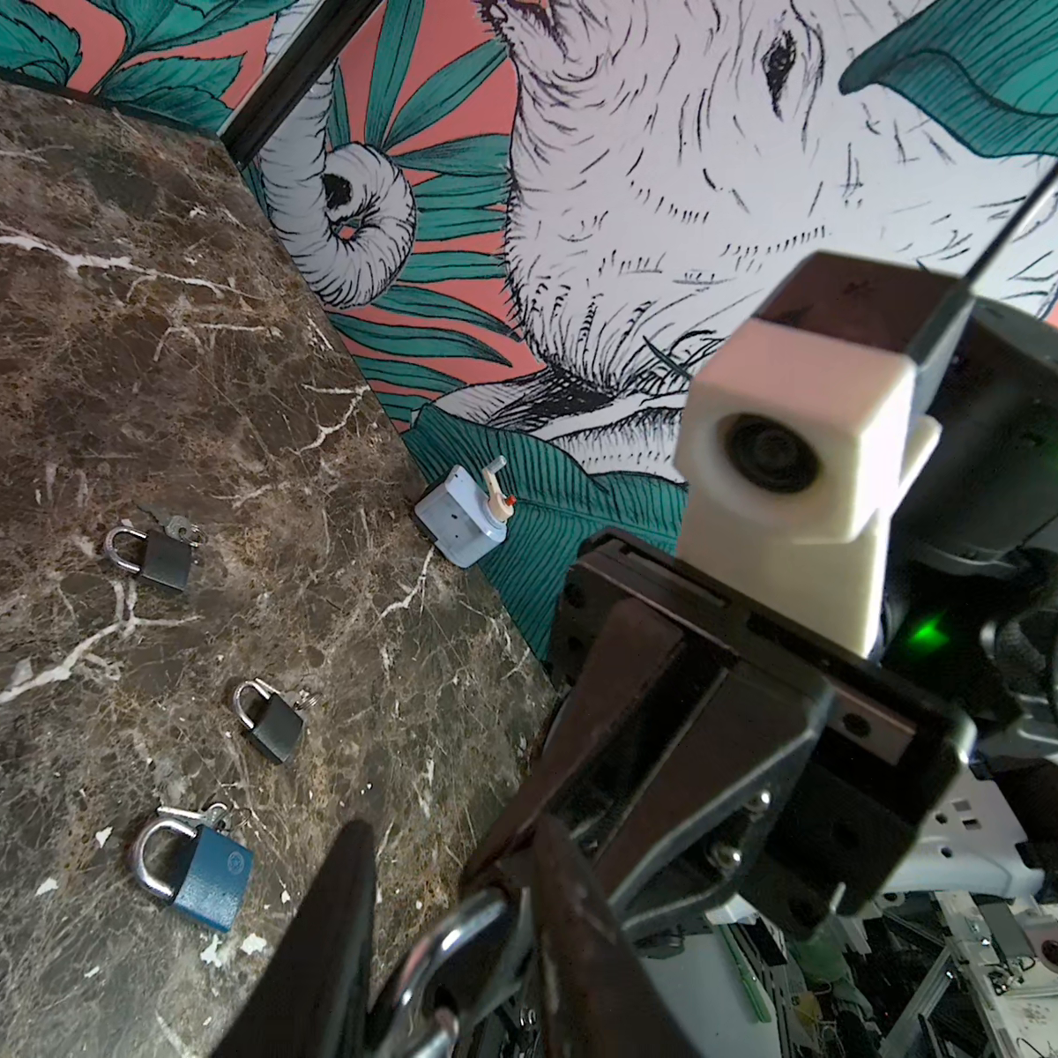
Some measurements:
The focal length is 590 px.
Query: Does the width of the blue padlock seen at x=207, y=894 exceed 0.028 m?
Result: yes
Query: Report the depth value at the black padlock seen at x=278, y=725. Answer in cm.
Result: roughly 37.7 cm
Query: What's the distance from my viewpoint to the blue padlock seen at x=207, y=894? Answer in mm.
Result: roughly 299 mm
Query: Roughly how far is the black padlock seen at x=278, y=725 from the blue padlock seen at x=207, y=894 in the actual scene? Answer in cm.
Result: roughly 9.6 cm
